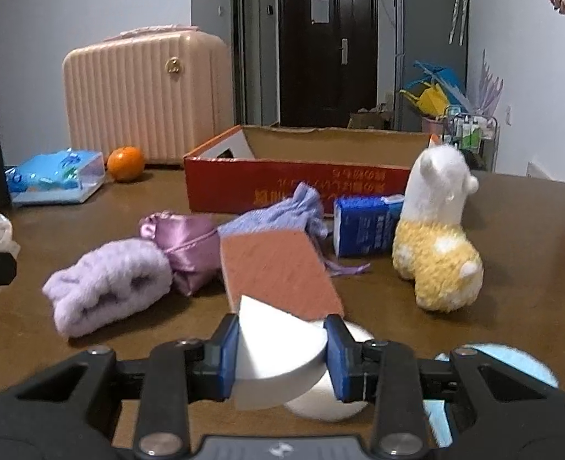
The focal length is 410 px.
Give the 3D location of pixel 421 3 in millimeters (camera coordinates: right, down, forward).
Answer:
(1031, -1674, 2577)

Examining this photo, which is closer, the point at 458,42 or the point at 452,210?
the point at 452,210

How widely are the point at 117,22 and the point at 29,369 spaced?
10.428 ft

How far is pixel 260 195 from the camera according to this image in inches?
18.77

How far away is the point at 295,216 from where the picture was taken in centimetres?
37.5

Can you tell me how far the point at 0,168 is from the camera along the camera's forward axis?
53.6 cm

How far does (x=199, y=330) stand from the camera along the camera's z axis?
0.965 feet

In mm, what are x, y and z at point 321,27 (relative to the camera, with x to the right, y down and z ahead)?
(463, -2399, 4443)

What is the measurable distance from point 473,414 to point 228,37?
3691 millimetres

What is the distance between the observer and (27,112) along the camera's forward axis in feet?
10.582

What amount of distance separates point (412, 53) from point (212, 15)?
158.9 centimetres

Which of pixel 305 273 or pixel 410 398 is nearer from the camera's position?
pixel 410 398

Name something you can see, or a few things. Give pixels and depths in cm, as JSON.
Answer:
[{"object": "lilac fluffy roll", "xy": [106, 293], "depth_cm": 27.8}, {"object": "purple satin pouch", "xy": [183, 249], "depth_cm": 32.6}, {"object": "rust-topped sponge", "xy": [282, 271], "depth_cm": 28.9}, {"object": "white foam wedge", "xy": [276, 353], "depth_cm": 12.4}, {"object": "alpaca plush", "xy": [436, 243], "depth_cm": 30.1}]

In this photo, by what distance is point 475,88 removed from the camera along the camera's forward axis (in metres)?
2.415

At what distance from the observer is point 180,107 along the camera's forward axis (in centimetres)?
63.7

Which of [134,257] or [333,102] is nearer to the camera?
[134,257]

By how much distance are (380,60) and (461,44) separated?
1.920 meters

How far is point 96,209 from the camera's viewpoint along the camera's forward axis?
20.86 inches
